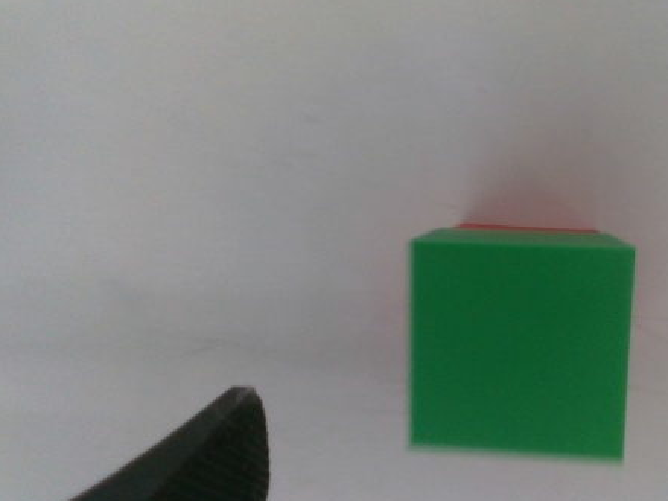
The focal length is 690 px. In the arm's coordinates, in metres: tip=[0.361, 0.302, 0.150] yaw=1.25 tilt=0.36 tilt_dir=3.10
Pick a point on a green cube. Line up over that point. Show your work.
Green cube: at (519, 341)
Where the gripper would land: (475, 413)
Error right in the image: about 0.009 m
Error up in the image: about 0.015 m
Image right, in the arm's axes = (cos(yaw), sin(yaw)) = (cos(1.25), sin(1.25)) = (0.315, 0.949)
Image up, in the arm's axes = (-sin(yaw), cos(yaw)) = (-0.949, 0.315)
Move = error right * image right + error up * image up = 0.009 * (0.315, 0.949) + 0.015 * (-0.949, 0.315) = (-0.011, 0.013) m
New position = tip + move = (0.361, 0.302) + (-0.011, 0.013) = (0.350, 0.315) m
Distance to move = sqrt((-0.011)^2 + 0.013^2) = 0.017 m
Already lined up (within 0.02 m)? 0.017 < 0.02, so yes
